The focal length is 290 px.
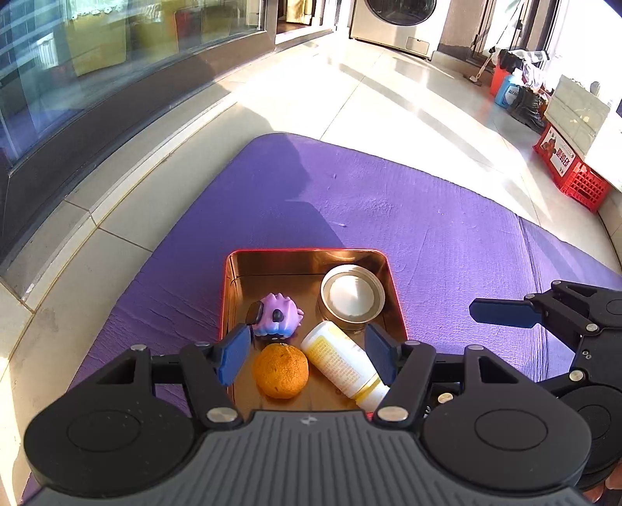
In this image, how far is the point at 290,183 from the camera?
490 millimetres

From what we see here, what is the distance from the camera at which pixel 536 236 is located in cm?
49.8

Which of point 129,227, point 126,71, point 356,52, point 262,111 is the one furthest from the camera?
point 356,52

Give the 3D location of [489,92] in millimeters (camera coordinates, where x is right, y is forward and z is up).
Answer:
(1164, 1365, 1069)

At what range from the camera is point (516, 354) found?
33.1 centimetres

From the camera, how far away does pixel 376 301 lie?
1.095 feet

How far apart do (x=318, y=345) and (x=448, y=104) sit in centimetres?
115.3

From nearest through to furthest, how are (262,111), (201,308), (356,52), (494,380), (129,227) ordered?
(494,380), (201,308), (129,227), (262,111), (356,52)

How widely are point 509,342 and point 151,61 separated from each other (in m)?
0.930

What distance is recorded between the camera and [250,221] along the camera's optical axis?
0.429 meters

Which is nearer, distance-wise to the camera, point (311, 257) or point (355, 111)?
point (311, 257)

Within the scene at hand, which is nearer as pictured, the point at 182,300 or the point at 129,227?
the point at 182,300

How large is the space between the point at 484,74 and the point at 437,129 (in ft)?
4.600

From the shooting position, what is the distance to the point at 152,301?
1.088ft

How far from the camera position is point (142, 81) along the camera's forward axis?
473mm

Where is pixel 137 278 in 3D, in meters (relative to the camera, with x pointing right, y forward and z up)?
(-0.231, 0.347, -0.026)

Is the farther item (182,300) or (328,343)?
(182,300)

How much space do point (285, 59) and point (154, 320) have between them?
1.064m

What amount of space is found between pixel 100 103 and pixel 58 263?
315mm

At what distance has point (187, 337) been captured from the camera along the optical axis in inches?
12.24

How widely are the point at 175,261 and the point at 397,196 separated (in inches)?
15.15

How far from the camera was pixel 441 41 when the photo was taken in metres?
1.468

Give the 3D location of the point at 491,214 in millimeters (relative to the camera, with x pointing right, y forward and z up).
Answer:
(380, 512, 94)
